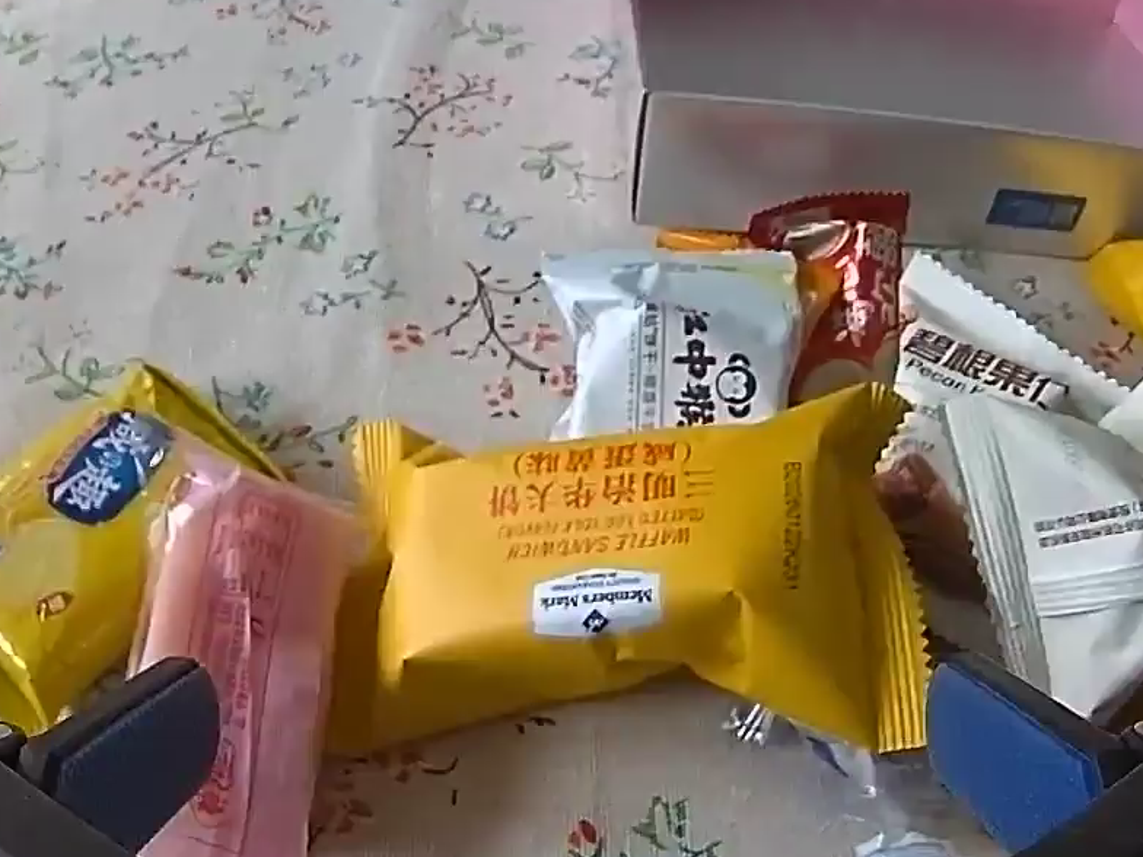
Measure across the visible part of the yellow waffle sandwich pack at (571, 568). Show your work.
Real size ~ 10.0 cm
Endpoints: (385, 569), (907, 567)
Size in pixels = sqrt((907 - 385)**2 + (569 - 567)**2) = 522 px
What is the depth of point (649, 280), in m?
0.262
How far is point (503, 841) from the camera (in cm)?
19.8
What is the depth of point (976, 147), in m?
0.297
